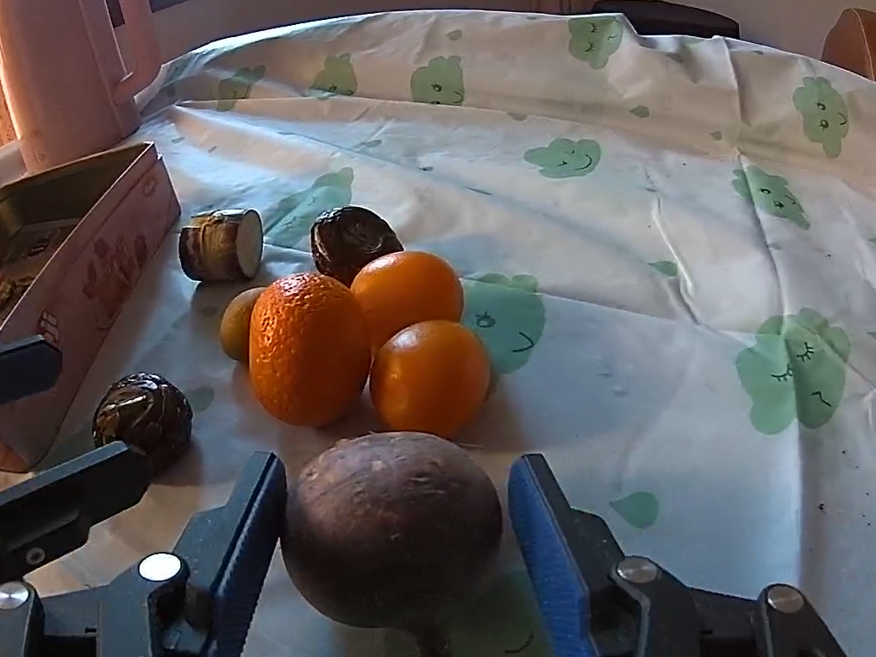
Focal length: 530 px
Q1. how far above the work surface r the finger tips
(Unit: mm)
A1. 18 mm.

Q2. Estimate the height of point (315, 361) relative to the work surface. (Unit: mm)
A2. 32 mm.

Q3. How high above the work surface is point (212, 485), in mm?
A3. 0 mm.

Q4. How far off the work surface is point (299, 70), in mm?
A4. 25 mm.

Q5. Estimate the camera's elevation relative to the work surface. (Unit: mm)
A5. 132 mm.

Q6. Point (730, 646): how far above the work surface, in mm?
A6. 51 mm.

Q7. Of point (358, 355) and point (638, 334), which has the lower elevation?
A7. Point (638, 334).

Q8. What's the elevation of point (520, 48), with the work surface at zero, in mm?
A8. 38 mm.

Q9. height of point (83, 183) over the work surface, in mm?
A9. 28 mm.

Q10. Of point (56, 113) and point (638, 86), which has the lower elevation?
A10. Point (638, 86).

